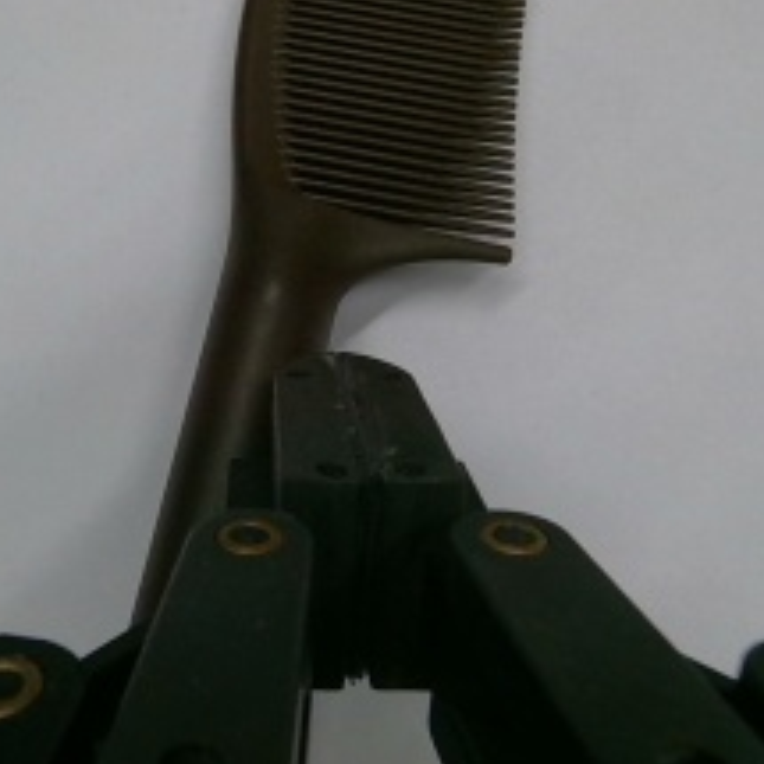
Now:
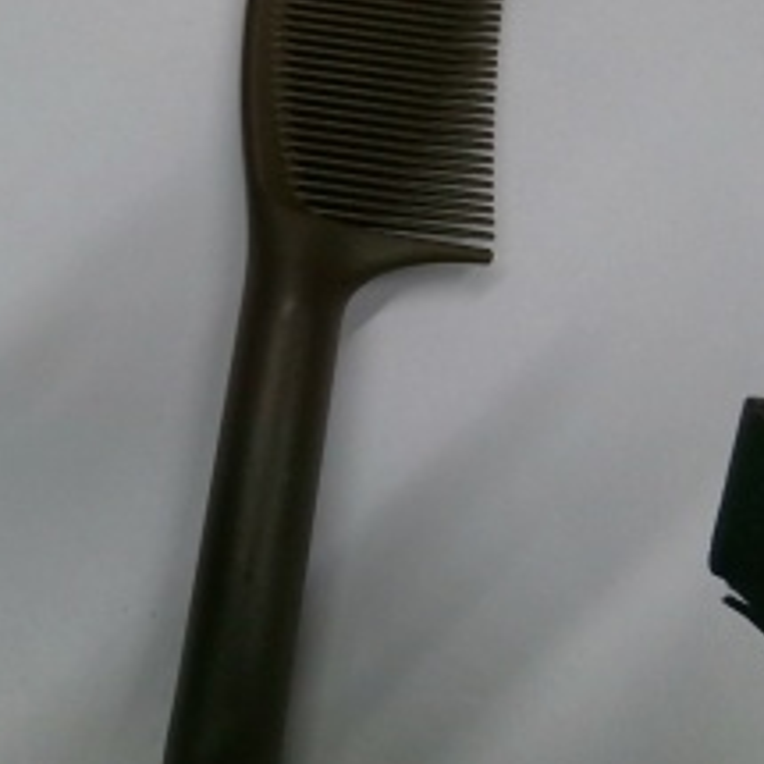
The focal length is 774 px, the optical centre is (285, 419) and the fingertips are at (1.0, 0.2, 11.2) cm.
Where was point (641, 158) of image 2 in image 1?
[679, 168]
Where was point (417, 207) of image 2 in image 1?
[427, 199]
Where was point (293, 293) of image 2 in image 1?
[279, 277]
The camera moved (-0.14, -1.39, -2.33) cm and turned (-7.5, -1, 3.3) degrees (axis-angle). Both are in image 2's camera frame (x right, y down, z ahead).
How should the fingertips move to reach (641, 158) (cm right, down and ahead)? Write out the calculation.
Match in image 1: (679, 168)
Lens distortion: small
With the camera's turn undone = (679, 168) rotated by (7.5, 1, -3.3) degrees = (700, 23)
Parallax in y = 23 − 158 = -135 px
Pixels from centre = 23 − 419 = -396 px
Depth = (focal length × move down − pixels from centre × move ahead) ÷ parallax = (774 × (-1.39) − (-396) × (-2.33)) ÷ (-135) = (-1075.86 − 922.68) ÷ (-135) = -1998.54 ÷ (-135) = 14.8 cm
Right of the camera = (x − centre x) × depth ÷ focal length = (641 − 285) × 14.8 ÷ 774 = 6.8 cm
Down from the camera = (y − centre y) × depth ÷ focal length = (158 − 419) × 14.8 ÷ 774 = -5.0 cm
Offset = (right, down, depth) − fingertips = (6.8, -5.0, 14.8) − (1.0, 0.2, 11.2) = (5.8, -5.2, 3.6) cm
Is that point where the fingertips would close? no
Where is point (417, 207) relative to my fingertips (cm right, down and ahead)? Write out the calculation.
Match in image 1: (427, 199)
Lens distortion: small
With the camera's turn undone = (427, 199) rotated by (7.5, 1, -3.3) degrees = (432, 75)
Parallax in y = 75 − 207 = -132 px
Pixels from centre = 75 − 419 = -344 px
Depth = (focal length × move down − pixels from centre × move ahead) ÷ parallax = (774 × (-1.39) − (-344) × (-2.33)) ÷ (-132) = (-1075.86 − 801.52) ÷ (-132) = -1877.38 ÷ (-132) = 14.2 cm
Right of the camera = (x − centre x) × depth ÷ focal length = (417 − 285) × 14.2 ÷ 774 = 2.4 cm
Down from the camera = (y − centre y) × depth ÷ focal length = (207 − 419) × 14.2 ÷ 774 = -3.9 cm
Offset = (right, down, depth) − fingertips = (2.4, -3.9, 14.2) − (1.0, 0.2, 11.2) = (1.4, -4.1, 3.0) cm
Is that point where the fingertips would close? no
